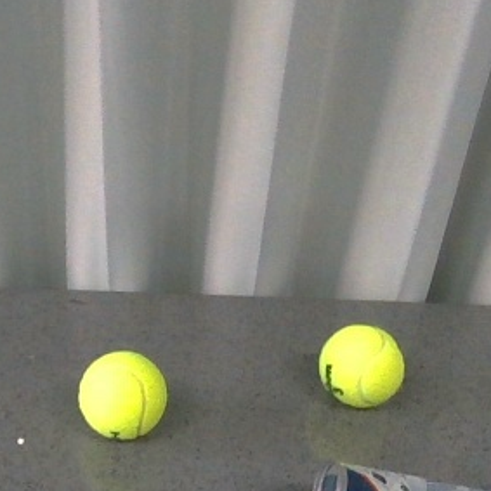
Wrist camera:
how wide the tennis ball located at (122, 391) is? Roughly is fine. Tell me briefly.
I'd say 65 millimeters.
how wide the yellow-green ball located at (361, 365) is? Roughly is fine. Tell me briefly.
I'd say 66 millimeters.
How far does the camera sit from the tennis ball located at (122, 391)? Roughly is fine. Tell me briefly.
Close to 505 millimeters.
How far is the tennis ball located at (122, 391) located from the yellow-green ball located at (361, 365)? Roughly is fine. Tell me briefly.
198 millimeters
